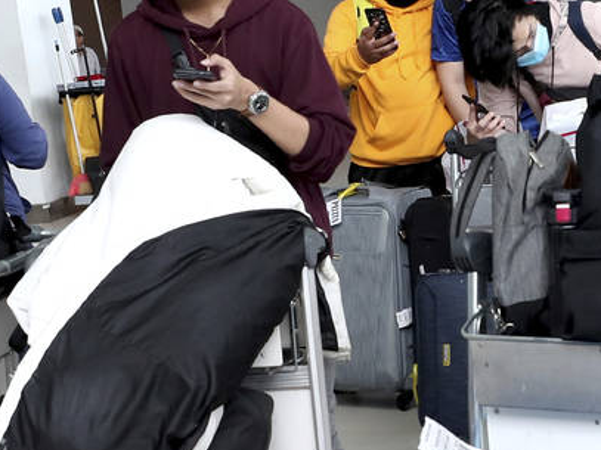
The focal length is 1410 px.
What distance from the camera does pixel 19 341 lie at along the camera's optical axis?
8.82 feet

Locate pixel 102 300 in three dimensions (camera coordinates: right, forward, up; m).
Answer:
(-0.31, 2.27, -0.12)

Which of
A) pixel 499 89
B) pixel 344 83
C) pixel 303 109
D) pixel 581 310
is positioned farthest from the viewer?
pixel 344 83

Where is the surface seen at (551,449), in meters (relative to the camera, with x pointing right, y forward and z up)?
(0.38, 2.09, -0.34)

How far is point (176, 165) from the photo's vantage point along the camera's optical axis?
237 cm

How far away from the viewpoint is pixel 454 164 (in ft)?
12.9

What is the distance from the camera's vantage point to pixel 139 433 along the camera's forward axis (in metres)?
2.18

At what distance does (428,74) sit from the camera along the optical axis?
4.67m

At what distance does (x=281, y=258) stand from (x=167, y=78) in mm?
589

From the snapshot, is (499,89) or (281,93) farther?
(499,89)

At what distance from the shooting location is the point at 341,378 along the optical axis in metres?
4.65

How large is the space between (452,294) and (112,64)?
4.88ft

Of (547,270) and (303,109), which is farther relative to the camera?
(303,109)

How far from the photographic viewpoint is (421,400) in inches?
162

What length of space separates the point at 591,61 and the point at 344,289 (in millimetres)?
1259

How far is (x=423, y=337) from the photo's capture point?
161 inches

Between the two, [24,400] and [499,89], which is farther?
[499,89]

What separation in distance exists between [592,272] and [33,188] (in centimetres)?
851

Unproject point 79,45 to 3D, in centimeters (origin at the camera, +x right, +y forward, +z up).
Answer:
(-163, 1091, 133)

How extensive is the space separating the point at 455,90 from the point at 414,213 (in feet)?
1.55

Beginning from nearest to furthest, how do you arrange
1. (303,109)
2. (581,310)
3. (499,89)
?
(581,310), (303,109), (499,89)

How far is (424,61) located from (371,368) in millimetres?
1029

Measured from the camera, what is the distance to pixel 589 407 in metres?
2.00
